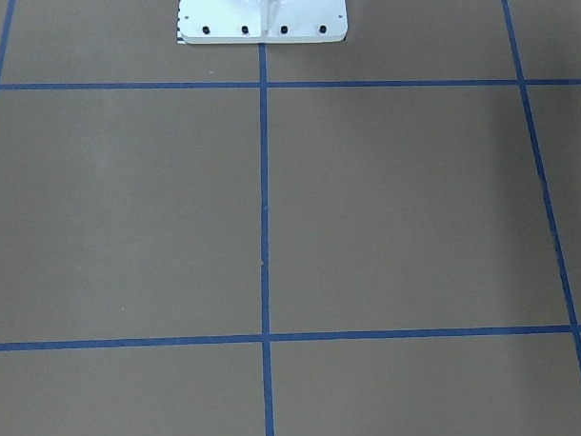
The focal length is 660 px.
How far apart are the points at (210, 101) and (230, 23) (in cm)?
14.3
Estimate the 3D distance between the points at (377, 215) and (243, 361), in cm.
27.6
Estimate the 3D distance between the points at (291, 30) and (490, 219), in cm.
42.3
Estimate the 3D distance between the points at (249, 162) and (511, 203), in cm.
37.7
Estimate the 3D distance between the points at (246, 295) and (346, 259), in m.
0.143
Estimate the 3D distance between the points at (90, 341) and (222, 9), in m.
0.553
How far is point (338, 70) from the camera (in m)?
1.013
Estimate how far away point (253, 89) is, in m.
0.991
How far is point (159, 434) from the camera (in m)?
0.781
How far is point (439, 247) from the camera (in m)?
0.896
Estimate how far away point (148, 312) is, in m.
0.841
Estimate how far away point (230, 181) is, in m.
0.927
